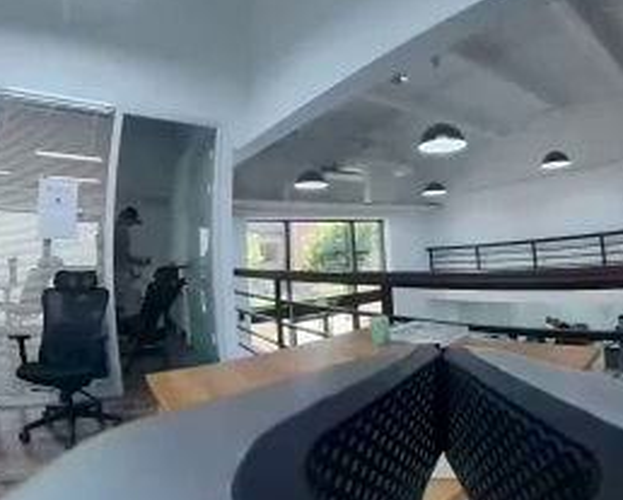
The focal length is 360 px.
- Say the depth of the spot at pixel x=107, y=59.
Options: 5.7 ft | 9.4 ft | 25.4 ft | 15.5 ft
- 9.4 ft
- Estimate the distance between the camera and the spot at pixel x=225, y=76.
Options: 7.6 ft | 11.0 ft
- 11.0 ft
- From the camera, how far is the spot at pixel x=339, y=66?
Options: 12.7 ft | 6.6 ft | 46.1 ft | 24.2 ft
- 6.6 ft
